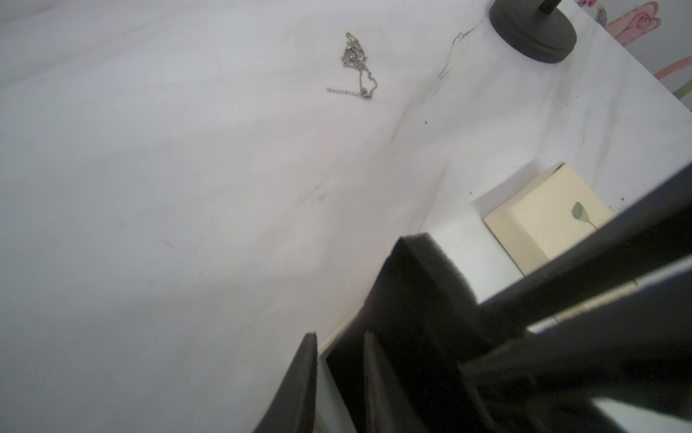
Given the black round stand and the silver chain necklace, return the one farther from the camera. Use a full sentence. Comparing the black round stand with the silver chain necklace, the object at greater depth is the black round stand.
